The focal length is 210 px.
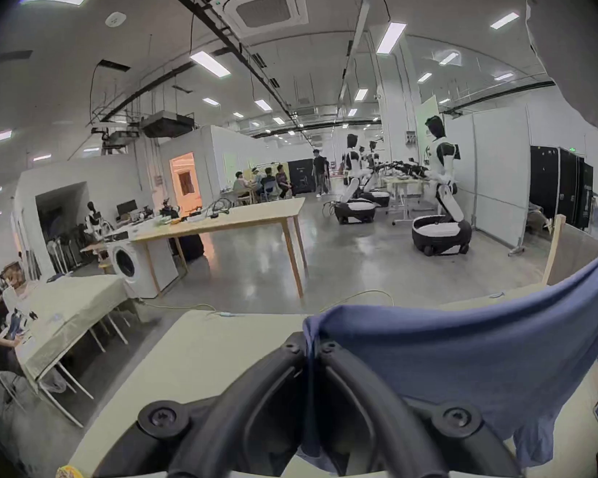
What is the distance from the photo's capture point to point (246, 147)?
7383mm

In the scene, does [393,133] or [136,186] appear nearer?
[393,133]

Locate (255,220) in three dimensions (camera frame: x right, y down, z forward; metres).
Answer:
(-0.322, -0.139, 1.493)

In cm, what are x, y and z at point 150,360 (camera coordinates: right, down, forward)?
(-62.5, 49.9, 61.6)

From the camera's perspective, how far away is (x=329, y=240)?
2980 mm

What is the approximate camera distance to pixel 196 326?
2.736ft

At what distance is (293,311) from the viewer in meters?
1.582

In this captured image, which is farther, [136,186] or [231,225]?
[136,186]

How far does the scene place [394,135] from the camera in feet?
14.919

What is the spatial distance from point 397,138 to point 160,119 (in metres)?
6.441

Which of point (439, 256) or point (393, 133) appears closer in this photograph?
point (439, 256)

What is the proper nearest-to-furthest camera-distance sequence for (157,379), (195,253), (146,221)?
(157,379) → (146,221) → (195,253)

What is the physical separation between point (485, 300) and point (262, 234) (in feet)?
11.707

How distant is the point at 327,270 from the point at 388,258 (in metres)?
0.713

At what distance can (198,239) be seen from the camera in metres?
2.888

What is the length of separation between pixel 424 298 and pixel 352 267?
848mm

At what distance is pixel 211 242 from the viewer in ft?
12.429

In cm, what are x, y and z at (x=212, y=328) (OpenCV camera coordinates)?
(-38.7, 39.4, 81.0)

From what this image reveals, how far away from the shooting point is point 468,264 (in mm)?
1656

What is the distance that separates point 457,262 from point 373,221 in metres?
1.833

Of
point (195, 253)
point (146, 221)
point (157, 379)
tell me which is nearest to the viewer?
point (157, 379)

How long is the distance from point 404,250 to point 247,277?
1.847 m

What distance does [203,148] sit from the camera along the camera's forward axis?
19.129 ft
